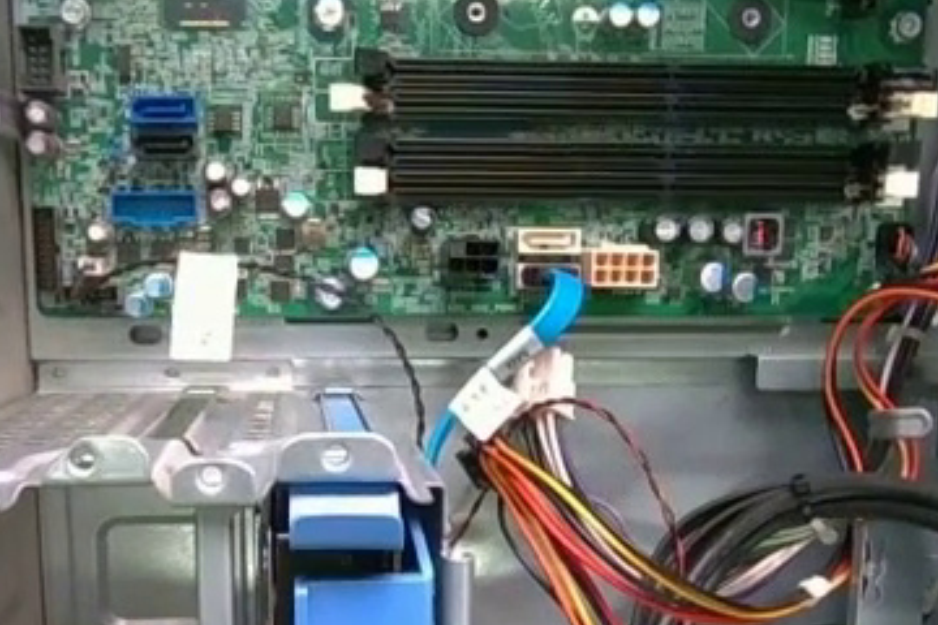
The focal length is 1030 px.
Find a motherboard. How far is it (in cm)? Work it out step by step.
Position in the image: (405, 66)
Edges: (16, 72), (921, 72)
Span in pixels = 921 − 16 = 905 px
Real span ≈ 23.8 cm
Distance from the camera = focal length × real span ÷ span in pixels = 1030 × 23.8 ÷ 905 = 27.1 cm
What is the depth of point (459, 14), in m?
0.273
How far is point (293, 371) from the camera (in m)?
0.299
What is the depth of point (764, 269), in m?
0.291
